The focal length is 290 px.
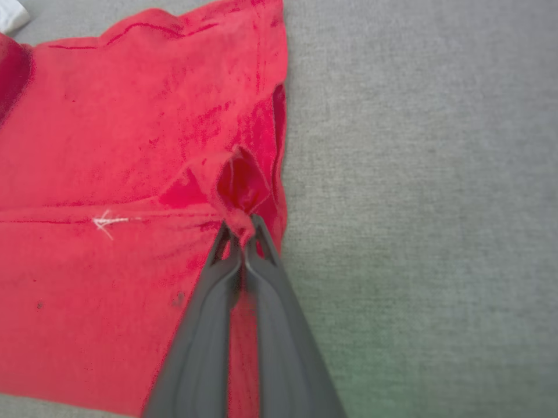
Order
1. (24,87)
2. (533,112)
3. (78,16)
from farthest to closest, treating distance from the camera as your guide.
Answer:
(78,16) → (24,87) → (533,112)

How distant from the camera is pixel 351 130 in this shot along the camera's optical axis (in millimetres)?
145

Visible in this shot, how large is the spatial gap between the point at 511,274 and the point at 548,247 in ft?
0.064

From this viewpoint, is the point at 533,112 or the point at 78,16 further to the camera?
the point at 78,16

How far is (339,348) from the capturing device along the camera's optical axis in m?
0.118

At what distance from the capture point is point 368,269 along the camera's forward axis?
126mm

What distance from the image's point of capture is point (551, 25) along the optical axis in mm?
162

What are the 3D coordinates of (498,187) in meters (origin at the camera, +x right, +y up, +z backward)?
(0.094, 0.010, -0.133)

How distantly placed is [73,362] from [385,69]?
0.699 feet

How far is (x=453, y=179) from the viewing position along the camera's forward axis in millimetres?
135

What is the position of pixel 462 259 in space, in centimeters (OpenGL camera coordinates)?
(7.4, -2.0, -12.5)

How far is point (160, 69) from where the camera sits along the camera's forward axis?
162 mm

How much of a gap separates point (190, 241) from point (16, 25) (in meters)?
0.269

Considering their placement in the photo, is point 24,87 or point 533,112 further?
point 24,87

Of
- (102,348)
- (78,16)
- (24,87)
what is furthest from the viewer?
(78,16)

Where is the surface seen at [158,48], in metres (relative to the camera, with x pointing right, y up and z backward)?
(-0.074, 0.100, -0.166)

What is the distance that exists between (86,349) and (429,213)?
0.166m

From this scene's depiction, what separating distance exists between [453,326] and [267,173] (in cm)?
9.8

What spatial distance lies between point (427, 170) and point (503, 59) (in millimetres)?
79

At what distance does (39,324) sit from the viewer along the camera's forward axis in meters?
0.123

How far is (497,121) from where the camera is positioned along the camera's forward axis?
143mm

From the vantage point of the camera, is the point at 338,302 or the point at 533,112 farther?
the point at 533,112

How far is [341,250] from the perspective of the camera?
128mm
